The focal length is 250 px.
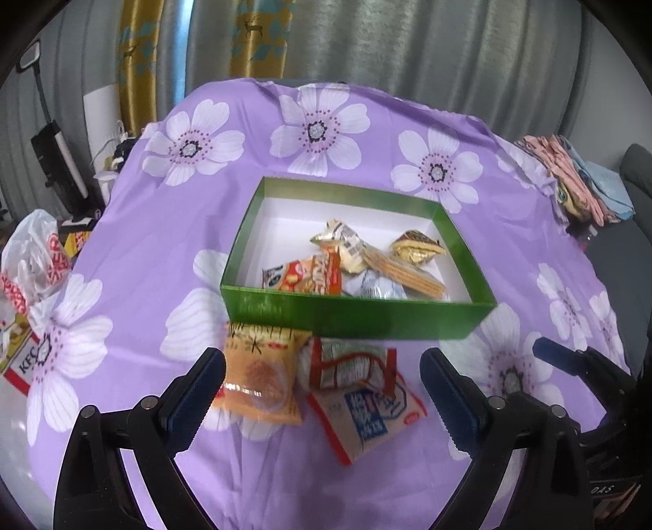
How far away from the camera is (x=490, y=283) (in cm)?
34.4

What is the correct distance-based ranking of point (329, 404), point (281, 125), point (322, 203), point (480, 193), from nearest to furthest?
point (329, 404) → point (322, 203) → point (281, 125) → point (480, 193)

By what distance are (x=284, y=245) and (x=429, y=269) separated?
8.31 inches

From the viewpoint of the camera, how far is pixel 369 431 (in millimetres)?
178

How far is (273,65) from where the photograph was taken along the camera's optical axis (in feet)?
2.209

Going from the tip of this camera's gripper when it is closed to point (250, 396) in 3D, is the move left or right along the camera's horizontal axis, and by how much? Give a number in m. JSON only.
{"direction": "left", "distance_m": 0.058}

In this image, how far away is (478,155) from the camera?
1.618 feet

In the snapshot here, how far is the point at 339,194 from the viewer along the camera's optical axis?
0.345 meters

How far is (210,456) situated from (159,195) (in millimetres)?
422

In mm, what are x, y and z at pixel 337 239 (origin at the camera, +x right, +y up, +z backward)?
(16, 46, -295)

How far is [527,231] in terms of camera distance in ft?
1.630

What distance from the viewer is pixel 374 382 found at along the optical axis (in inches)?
7.68

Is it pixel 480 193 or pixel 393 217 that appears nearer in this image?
pixel 393 217

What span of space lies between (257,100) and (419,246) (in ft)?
1.523

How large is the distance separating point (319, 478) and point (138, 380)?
186 mm

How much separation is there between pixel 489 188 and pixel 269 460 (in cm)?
68.7

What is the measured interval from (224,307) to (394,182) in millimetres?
461

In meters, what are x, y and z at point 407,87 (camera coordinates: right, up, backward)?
(0.334, 0.763, -0.746)

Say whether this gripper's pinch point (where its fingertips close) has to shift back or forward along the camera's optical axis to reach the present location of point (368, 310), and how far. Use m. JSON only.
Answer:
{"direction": "forward", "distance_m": 0.081}

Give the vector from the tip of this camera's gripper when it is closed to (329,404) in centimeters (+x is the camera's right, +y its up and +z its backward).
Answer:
(0.5, -7.2, -6.5)

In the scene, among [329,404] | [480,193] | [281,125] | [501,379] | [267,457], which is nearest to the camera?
[267,457]

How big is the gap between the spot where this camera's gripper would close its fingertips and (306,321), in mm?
95

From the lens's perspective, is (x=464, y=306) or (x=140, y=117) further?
(x=140, y=117)

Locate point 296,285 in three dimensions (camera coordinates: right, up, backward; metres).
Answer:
(-0.025, -0.007, -0.234)

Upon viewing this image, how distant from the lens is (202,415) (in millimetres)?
77

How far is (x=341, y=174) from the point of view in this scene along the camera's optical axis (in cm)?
53.8
